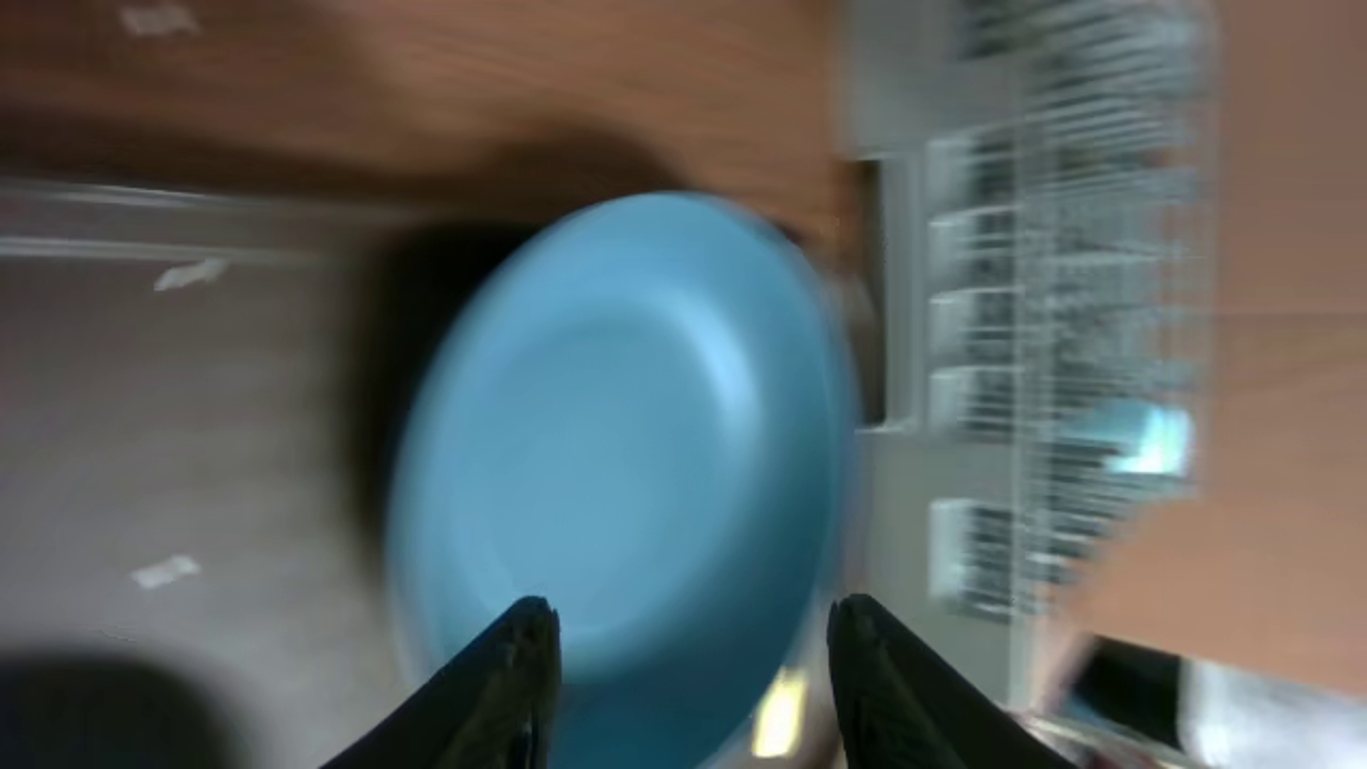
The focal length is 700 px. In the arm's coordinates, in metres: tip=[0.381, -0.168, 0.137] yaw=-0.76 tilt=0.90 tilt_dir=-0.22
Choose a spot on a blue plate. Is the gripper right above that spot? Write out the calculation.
Blue plate: at (629, 451)
Where the gripper would land: (308, 490)
Gap right in the picture ≈ 0.117 m
Gap up in the picture ≈ 0.000 m
Picture right, in the arm's axes = (cos(yaw), sin(yaw)) = (cos(-0.76), sin(-0.76)) = (0.725, -0.689)
Picture up, in the arm's axes = (-sin(yaw), cos(yaw)) = (0.689, 0.725)
Move = gap right · picture right + gap up · picture up = 0.117 · (0.725, -0.689) + 0.000 · (0.689, 0.725) = (0.085, -0.081) m
Target = tip + move = (0.381, -0.168) + (0.085, -0.081) = (0.466, -0.249) m
Length of the move = √(0.085² + (-0.081)²) = 0.117 m
Lined up (within 0.02 m)? 0.117 ≥ 0.02, so no
